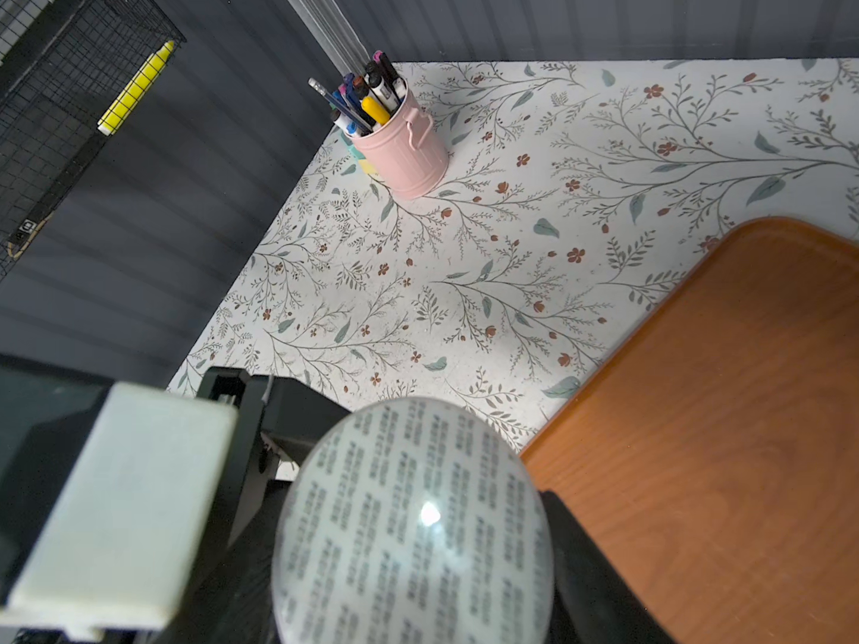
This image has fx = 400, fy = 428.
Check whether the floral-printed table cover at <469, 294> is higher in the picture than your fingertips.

Yes.

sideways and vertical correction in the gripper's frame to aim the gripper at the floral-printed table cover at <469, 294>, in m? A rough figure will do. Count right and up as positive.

(0.05, -0.11)

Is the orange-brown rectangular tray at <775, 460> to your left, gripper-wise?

No.

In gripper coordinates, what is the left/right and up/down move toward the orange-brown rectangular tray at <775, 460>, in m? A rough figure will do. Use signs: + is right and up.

(0.24, -0.12)

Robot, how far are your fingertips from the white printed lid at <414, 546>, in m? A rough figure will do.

0.03

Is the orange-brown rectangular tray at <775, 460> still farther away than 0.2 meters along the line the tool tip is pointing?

No.

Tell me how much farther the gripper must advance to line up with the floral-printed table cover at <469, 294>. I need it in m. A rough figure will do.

0.33

